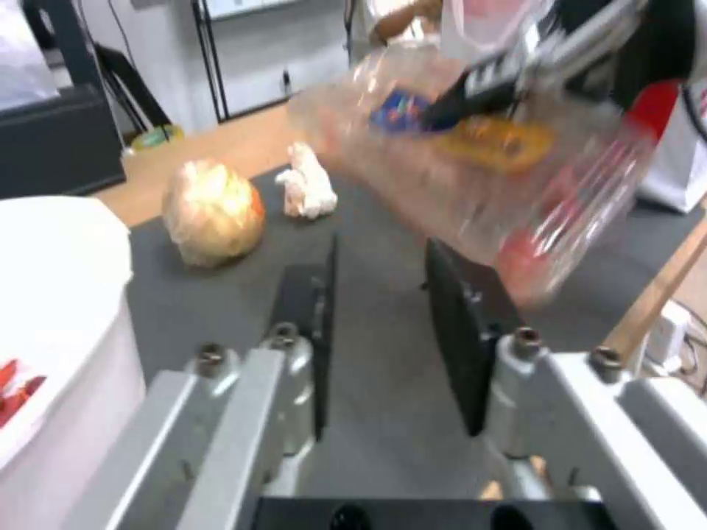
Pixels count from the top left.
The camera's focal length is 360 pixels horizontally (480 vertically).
Q: How far from the camera would you say the surface at 549,439 is, in cm?
A: 7.3 cm
Q: Find the depth of the surface at 423,300. Report lengths in cm.
A: 27.2 cm
Q: Who's closer to the camera, the surface at 46,87 or the surface at 160,33?
A: The surface at 46,87
Q: How far away does the surface at 412,304 sit from the point where this was shot, in cm?
A: 27.1 cm
Q: For this image, determine the depth of the surface at 225,210. Report lengths in cm.
A: 30.4 cm
